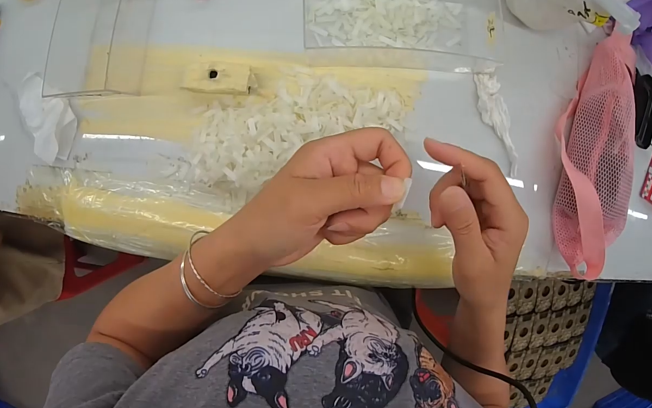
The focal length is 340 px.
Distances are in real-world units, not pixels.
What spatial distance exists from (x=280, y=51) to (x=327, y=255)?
212 millimetres

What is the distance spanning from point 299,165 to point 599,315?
816 millimetres

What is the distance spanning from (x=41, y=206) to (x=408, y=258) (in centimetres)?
45.4

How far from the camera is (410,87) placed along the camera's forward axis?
1.043ft

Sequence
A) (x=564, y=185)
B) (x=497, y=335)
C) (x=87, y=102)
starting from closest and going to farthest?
1. (x=497, y=335)
2. (x=87, y=102)
3. (x=564, y=185)

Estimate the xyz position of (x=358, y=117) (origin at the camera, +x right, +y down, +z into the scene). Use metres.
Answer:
(0.032, -0.084, 0.316)

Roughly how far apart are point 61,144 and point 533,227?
1.866 ft

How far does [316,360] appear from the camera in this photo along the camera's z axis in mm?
209

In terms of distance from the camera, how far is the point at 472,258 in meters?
0.215

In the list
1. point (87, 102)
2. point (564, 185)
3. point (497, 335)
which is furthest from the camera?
point (564, 185)

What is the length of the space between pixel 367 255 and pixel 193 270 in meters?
0.174

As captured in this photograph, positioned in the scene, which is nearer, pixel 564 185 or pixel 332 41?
pixel 332 41

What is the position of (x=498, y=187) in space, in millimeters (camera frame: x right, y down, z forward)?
(118, -12, 207)

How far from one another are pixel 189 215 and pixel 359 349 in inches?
8.45

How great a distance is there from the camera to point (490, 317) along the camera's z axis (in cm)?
25.0

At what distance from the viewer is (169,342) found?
26.2 centimetres

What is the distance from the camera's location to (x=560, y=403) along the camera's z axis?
2.034ft

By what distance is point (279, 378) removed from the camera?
191 millimetres

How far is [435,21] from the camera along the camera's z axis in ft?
0.986

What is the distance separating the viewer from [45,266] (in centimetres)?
51.3

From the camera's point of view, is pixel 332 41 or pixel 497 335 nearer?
pixel 497 335

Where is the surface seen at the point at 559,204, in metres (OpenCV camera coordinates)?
(0.287, -0.003, 0.338)
